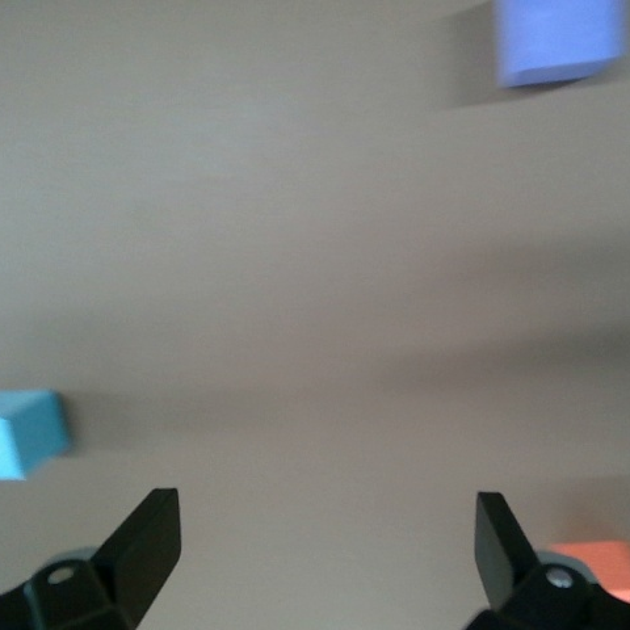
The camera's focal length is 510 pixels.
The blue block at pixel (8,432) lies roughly 400 millimeters from the fingertips.
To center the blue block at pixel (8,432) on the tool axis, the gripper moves 293 millimeters to the left and 70 millimeters down.
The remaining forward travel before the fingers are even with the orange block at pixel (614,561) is 249 millimeters.
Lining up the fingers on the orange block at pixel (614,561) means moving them 228 millimeters to the right and 181 millimeters down.
